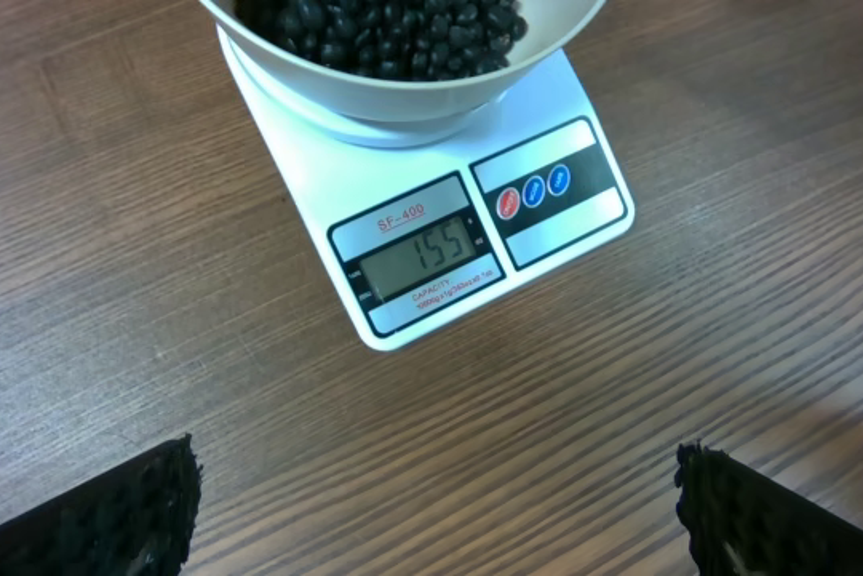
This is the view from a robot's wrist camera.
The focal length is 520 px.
camera-frame move from the display at 437,248 to the small white digital scale at 451,216: 0.007 meters right, 0.015 meters up and 0.001 meters forward
Vertical direction of the bowl at 382,101 from the small white digital scale at 451,216 in the frame: up
